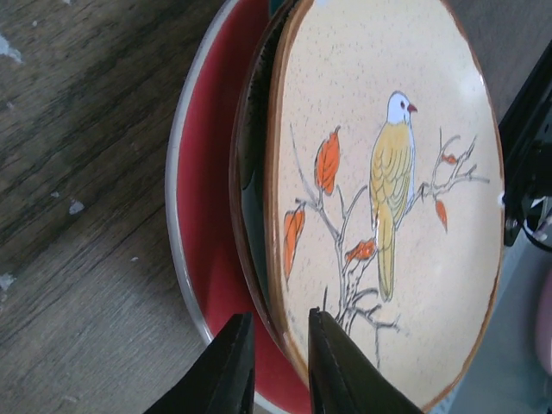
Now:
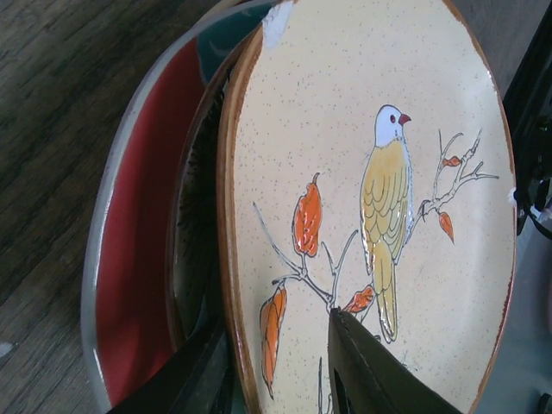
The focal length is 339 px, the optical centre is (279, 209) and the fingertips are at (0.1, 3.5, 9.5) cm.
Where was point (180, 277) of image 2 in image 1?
[243, 140]
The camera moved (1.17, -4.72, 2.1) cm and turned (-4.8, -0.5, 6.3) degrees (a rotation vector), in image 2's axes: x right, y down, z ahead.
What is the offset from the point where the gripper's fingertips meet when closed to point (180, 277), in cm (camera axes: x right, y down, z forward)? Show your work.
In image 1: (243, 140)
Lens distortion: small
Corrected for the turn = (243, 140) rotated by (4.8, 0.5, -6.3) degrees = (236, 114)
Parallax in y = 114 − 277 = -163 px
Pixels from centre = 114 − 209 = -95 px
Depth = (focal length × move down − pixels from centre × move ahead) ÷ parallax = (339 × (-4.72) − (-95) × 2.1) ÷ (-163) = (-1600.08 − (-199.5)) ÷ (-163) = -1400.58 ÷ (-163) = 8.6 cm
Right of the camera = (x − centre x) × depth ÷ focal length = (180 − 279) × 8.6 ÷ 339 = -2.5 cm
Down from the camera = (y − centre y) × depth ÷ focal length = (277 − 209) × 8.6 ÷ 339 = 1.7 cm
Offset = (right, down, depth) − fingertips = (-2.5, 1.7, 8.6) − (0.1, 3.5, 9.5) = (-2.6, -1.8, -0.9) cm
Between the fingers? no
